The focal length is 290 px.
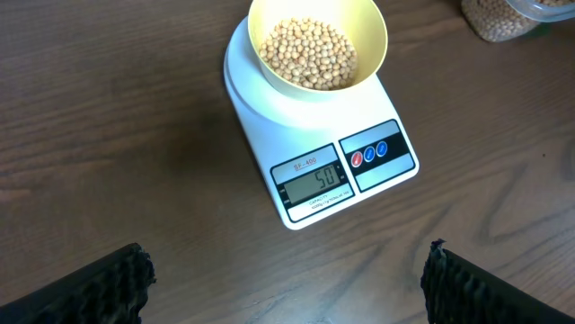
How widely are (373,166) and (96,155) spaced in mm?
263

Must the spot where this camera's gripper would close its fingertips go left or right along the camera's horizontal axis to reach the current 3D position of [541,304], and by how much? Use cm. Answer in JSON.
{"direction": "right", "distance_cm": 5.5}

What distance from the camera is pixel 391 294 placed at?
0.27 m

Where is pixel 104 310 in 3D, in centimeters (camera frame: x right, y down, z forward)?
(-5.0, 4.0, 7.8)

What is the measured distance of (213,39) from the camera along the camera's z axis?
319 mm

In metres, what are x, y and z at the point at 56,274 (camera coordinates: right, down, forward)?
(-0.196, 0.094, 0.242)

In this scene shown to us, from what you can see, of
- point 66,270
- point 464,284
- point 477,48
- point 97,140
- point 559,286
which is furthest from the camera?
point 477,48

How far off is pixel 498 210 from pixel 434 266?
279mm

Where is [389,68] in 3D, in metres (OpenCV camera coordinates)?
(0.115, -0.109, 0.338)

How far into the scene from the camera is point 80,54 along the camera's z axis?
0.29 meters

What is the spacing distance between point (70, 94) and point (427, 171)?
371 mm

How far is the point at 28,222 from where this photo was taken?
25.0 cm

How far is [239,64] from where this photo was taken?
0.889 ft

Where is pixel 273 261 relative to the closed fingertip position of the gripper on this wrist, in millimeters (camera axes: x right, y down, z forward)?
(-14, 57, 173)

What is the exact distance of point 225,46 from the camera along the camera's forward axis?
31.9 cm

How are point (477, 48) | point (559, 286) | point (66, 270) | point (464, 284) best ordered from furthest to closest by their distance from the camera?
1. point (477, 48)
2. point (559, 286)
3. point (66, 270)
4. point (464, 284)

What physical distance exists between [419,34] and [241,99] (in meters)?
0.24

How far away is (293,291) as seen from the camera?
0.865 feet

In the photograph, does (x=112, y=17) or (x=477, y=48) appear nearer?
(x=112, y=17)

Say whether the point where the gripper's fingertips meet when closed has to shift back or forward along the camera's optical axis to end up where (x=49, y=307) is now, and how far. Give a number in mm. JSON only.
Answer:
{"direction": "back", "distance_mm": 36}

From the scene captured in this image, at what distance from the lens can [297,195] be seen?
0.881 feet

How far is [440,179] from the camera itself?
1.020ft

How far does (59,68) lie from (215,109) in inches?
6.26

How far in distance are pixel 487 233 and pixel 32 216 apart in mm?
434

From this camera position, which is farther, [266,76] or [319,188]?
[319,188]

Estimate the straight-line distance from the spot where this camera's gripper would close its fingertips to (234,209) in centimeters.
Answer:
18.8
